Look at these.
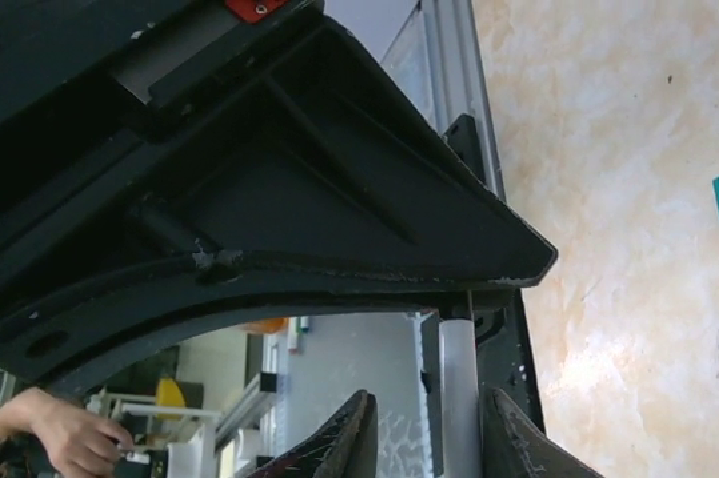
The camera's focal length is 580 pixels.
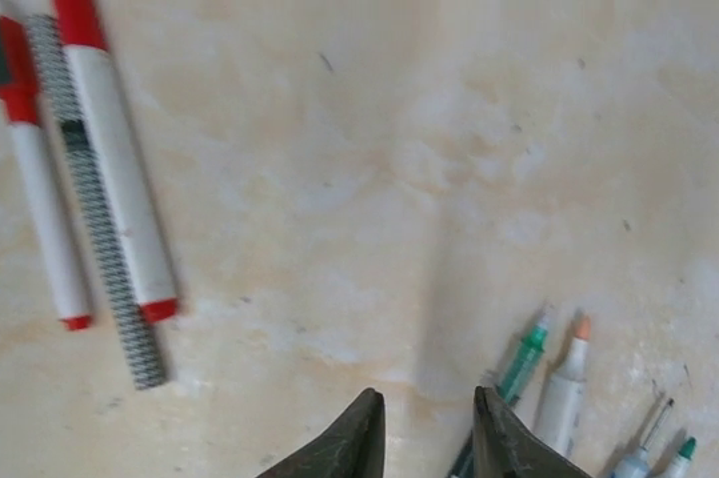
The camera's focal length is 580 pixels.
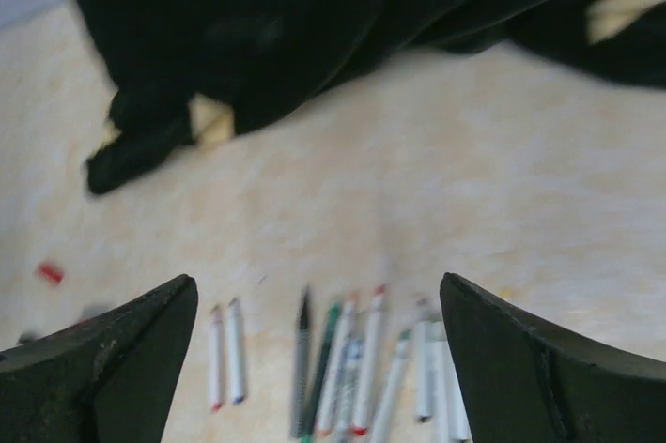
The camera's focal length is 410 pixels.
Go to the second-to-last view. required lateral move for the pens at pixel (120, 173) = Left
